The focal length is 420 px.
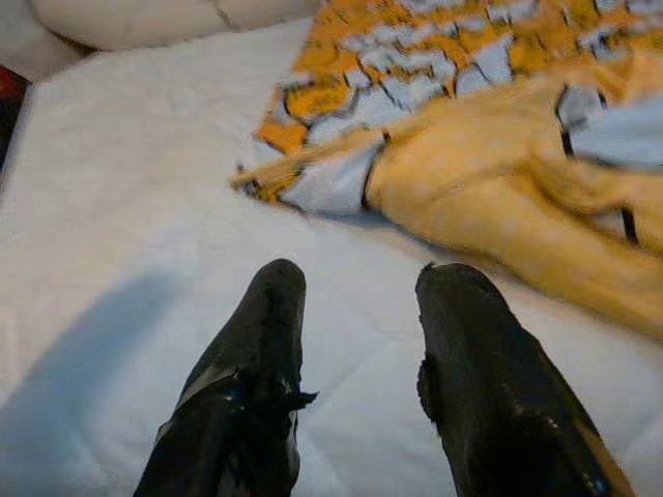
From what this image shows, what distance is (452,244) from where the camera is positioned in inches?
12.56

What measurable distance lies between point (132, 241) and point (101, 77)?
0.76m

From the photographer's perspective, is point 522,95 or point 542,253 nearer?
point 542,253

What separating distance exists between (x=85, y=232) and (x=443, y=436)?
1.571ft

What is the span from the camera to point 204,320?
333 millimetres

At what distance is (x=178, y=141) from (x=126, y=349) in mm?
372

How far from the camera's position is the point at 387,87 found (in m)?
0.59

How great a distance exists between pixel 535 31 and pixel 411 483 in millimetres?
707

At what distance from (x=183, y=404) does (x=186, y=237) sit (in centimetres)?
37.3

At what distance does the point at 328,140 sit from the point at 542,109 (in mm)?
231

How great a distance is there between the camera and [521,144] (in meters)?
0.32

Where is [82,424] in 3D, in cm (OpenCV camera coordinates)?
(-17.4, 12.4, 30.1)

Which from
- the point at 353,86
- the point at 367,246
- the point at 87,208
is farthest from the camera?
the point at 353,86

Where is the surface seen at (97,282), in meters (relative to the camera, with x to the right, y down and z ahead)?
(-0.213, 0.031, 0.392)

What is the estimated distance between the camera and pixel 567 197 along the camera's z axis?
0.28 metres

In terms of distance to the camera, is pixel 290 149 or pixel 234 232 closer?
pixel 234 232

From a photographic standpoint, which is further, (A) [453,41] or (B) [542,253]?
(A) [453,41]

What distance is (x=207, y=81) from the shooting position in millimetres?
817

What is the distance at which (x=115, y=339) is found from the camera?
33.8 cm

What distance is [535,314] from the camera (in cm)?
28.4

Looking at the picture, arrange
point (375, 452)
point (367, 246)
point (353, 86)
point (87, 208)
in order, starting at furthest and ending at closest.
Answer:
point (353, 86) → point (87, 208) → point (367, 246) → point (375, 452)

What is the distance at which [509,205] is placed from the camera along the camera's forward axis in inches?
11.54

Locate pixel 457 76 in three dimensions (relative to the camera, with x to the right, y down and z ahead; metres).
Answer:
(0.168, -0.223, 0.539)
